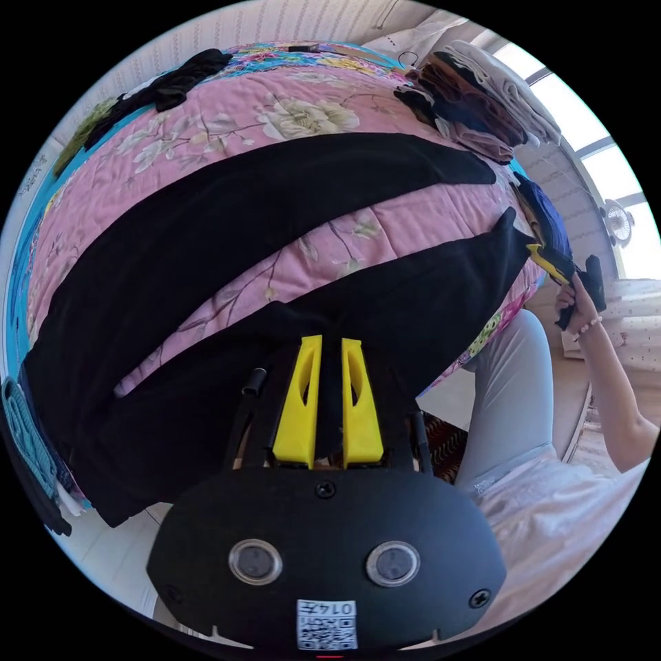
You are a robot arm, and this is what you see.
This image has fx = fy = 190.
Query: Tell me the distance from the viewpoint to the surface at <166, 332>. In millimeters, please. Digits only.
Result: 163
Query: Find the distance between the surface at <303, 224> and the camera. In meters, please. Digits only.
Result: 0.210
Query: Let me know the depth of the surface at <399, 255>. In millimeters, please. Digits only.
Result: 236
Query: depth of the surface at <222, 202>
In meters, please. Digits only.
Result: 0.184
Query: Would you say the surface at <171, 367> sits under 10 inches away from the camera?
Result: Yep
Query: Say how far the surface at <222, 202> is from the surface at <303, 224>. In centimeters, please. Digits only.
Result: 11.2
